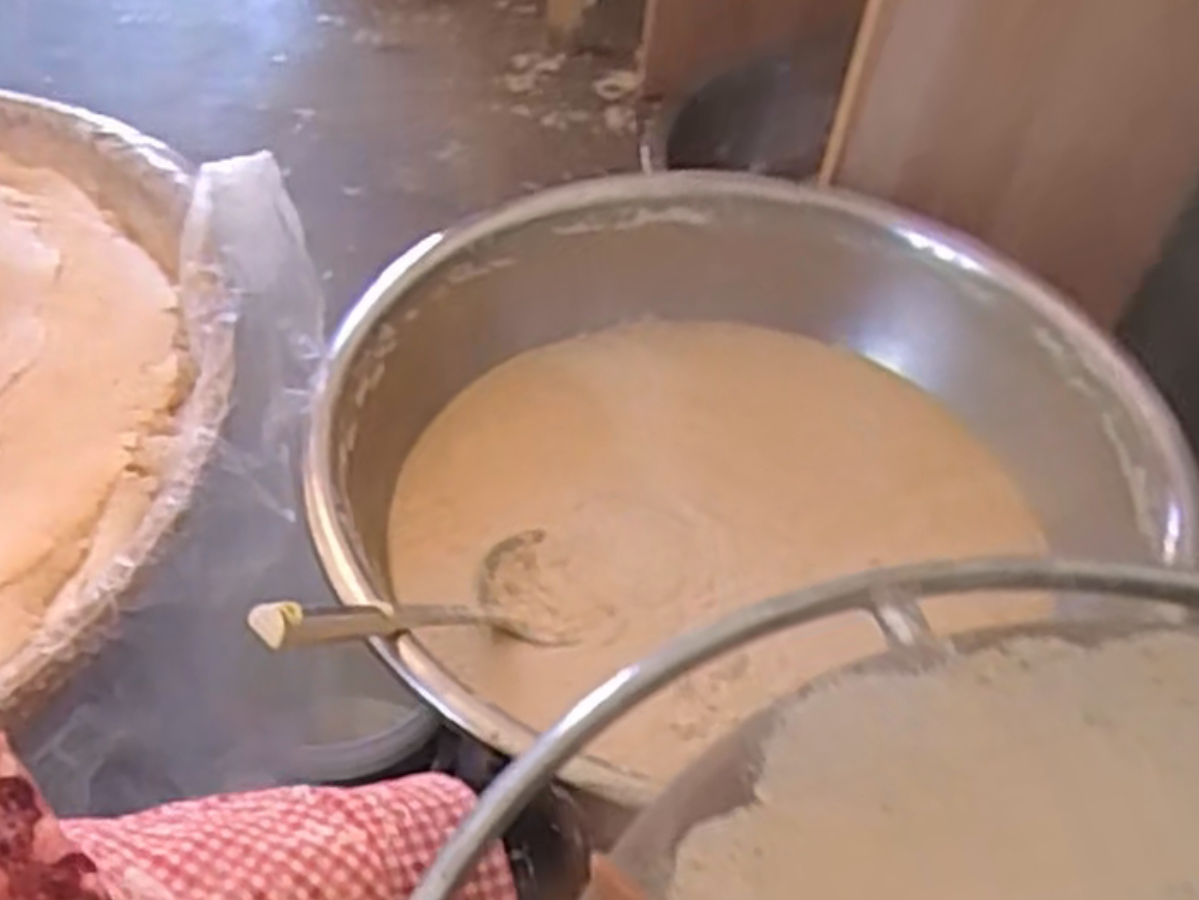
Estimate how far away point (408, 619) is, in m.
0.769
